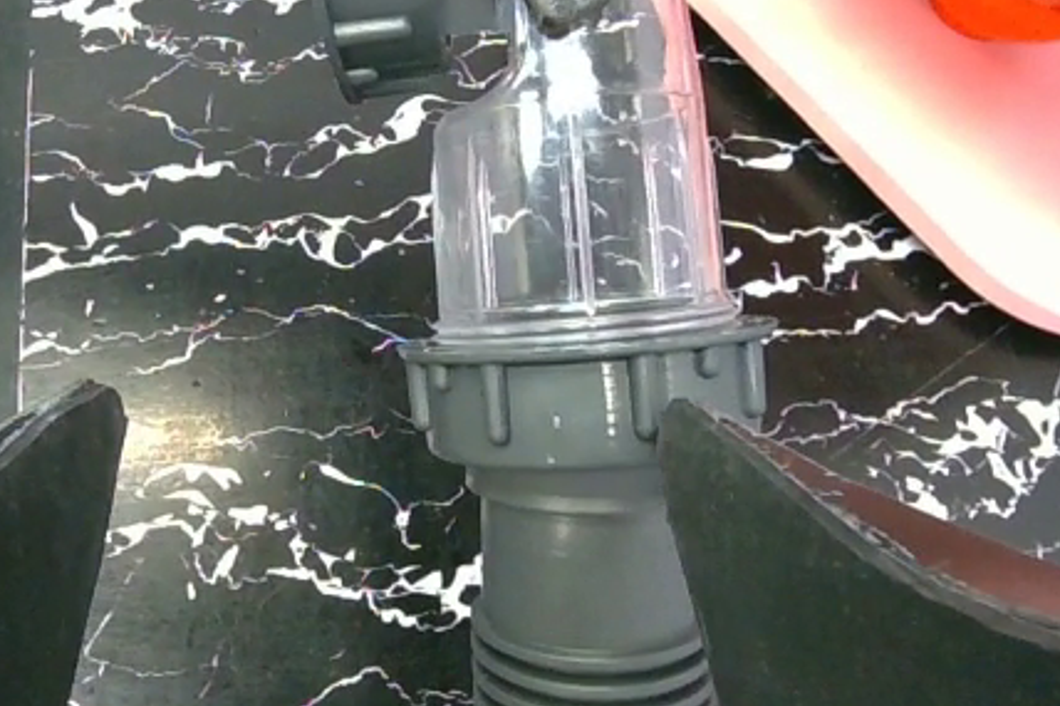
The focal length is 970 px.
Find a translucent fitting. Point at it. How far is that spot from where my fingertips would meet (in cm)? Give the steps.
Where the fingertips would meet: at (379, 414), depth ≈ 14.9 cm
Translucent fitting: at (570, 179), depth ≈ 16.1 cm
Ahead = object depth − fingertip depth = 16.1 − 14.9 = 1.2 cm
Right of the fingertips ≈ 3.1 cm
Down from the fingertips ≈ -3.7 cm
Total distance = √(ahead² + right² + down²) = √(1.2² + 3.1² + (-3.7)²) = 5.0 cm
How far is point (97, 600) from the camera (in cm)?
35.8
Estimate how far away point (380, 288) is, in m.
0.429
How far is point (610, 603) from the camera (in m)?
0.162
